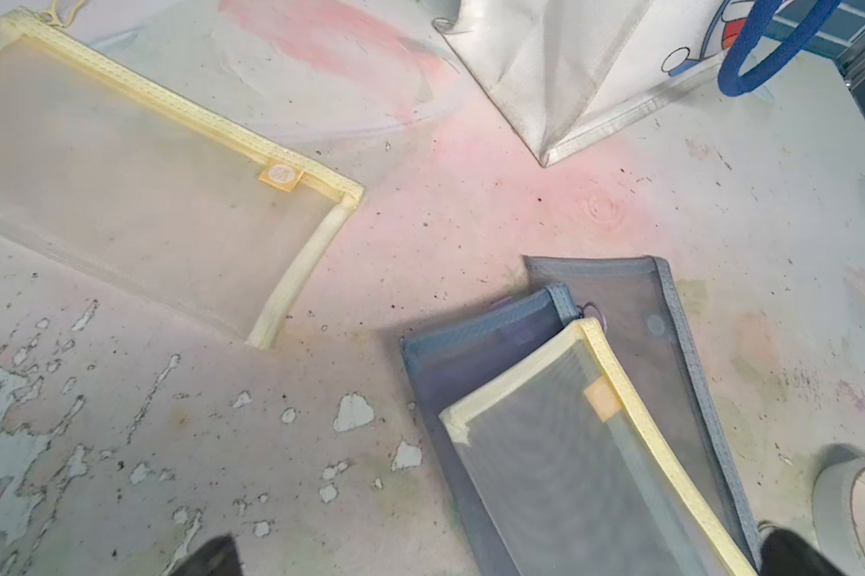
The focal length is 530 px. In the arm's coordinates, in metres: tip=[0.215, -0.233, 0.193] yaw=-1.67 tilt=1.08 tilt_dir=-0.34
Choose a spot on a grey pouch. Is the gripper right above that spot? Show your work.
Grey pouch: pixel (624, 294)
Spot straight below the gripper: (335, 574)
Error right in the picture ≈ 0.179 m
Error up in the picture ≈ 0.164 m
Picture right, in the arm's axes = (cos(yaw), sin(yaw)) = (cos(-1.67), sin(-1.67)) = (-0.099, -0.995)
Picture up, in the arm's axes = (-sin(yaw), cos(yaw)) = (0.995, -0.099)
Move = error right × picture right + error up × picture up = 0.179 × (-0.099, -0.995) + 0.164 × (0.995, -0.099) = (0.145, -0.194) m
New position = tip + move = (0.215, -0.233) + (0.145, -0.194) = (0.360, -0.427) m
Length of the move = √(0.145² + (-0.194)²) = 0.242 m
Lined up (within 0.02 m)? 0.242 ≥ 0.02, so no
